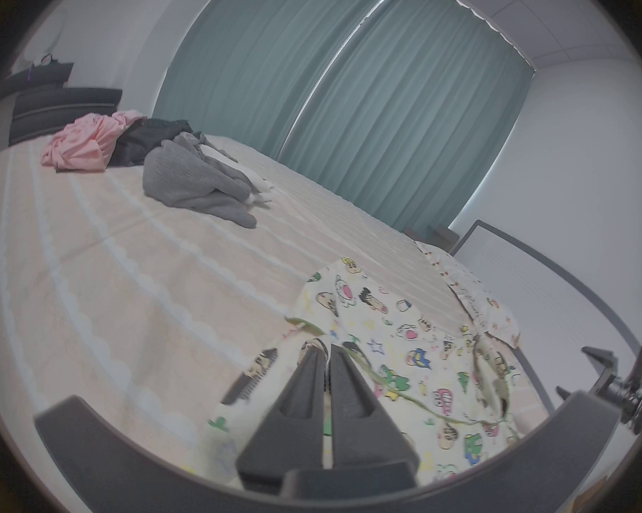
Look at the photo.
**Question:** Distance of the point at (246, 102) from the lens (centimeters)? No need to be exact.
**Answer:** 117 cm

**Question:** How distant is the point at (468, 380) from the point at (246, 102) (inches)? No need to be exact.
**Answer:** 79 in

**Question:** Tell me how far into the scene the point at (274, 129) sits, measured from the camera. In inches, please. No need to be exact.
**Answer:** 50 in

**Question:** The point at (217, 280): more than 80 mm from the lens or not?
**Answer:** yep

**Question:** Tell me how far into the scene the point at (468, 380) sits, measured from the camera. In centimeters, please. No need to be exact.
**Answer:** 23 cm

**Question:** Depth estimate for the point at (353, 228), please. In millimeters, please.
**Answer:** 676 mm

